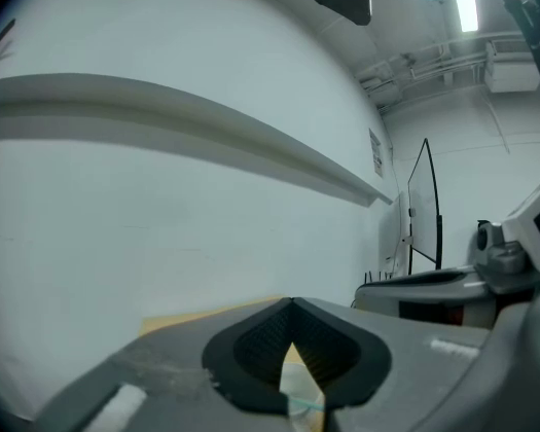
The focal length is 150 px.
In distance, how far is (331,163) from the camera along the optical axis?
2.808 ft

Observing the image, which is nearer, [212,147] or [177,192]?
[177,192]

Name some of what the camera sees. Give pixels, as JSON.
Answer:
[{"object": "pale green straw", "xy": [308, 402]}]

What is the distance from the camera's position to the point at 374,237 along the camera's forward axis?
1.383 metres

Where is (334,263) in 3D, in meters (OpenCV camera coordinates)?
(0.464, 0.349, 1.034)

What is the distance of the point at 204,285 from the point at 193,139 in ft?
1.862

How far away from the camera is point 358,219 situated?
1304 mm

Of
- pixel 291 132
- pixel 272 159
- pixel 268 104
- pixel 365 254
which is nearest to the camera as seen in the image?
pixel 268 104

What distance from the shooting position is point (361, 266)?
1.310 meters

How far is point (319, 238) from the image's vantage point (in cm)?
94.6

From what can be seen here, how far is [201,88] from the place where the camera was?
0.412 meters

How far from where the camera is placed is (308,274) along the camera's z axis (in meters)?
0.866

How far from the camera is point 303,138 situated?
2.248 feet

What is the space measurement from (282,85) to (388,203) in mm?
1797

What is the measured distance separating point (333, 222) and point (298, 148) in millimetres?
594

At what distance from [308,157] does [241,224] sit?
0.525 m

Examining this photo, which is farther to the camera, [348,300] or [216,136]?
[348,300]

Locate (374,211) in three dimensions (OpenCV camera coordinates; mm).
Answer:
(1099, -49, 1420)
